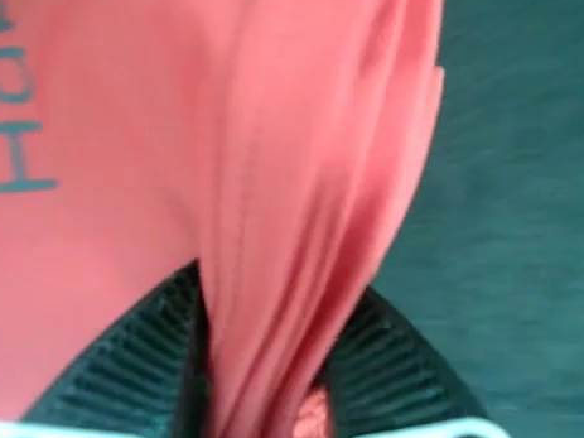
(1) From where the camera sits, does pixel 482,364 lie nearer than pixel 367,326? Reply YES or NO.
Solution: NO
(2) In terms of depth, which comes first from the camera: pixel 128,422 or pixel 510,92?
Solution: Pixel 128,422
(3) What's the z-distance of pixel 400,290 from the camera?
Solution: About 15.7 centimetres
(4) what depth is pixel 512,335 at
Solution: About 16.0 centimetres
